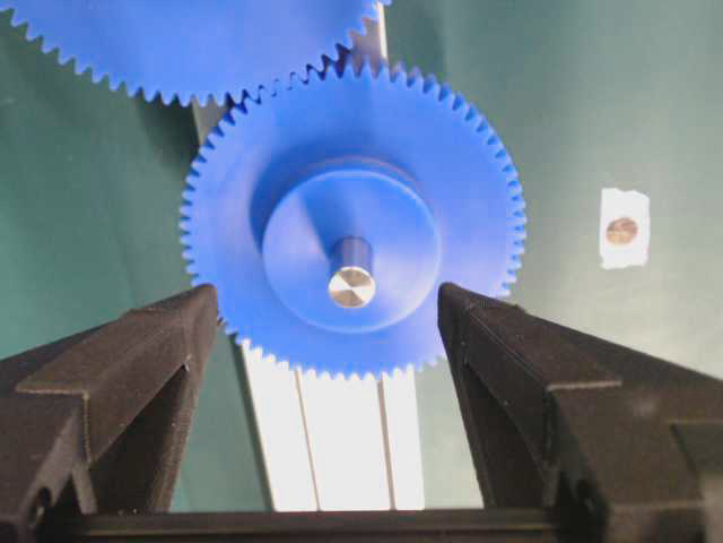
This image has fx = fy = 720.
Prompt: Check which of the spot at pixel (428, 210) and the spot at pixel (635, 44) is farther from the camera.
Response: spot at pixel (635, 44)

Prompt: For this image, is the camera closer to the spot at pixel (719, 157) or not, when compared with the spot at pixel (380, 224)? (yes/no)
Response: no

Prompt: does the spot at pixel (359, 54) sit closer to the lens than the spot at pixel (420, 68) does
(yes/no)
Response: yes

Prompt: How far away does the small gear at (354, 222) sit from the point where this was shot in meters? Number only.
Response: 0.196

Prompt: Find the depth of the spot at pixel (659, 67). Answer in meters. Number only.
Response: 0.239

Prompt: How far apart, point to point, are the spot at pixel (659, 67) and the small gear at (354, 222) in meters? Number only.
Response: 0.124

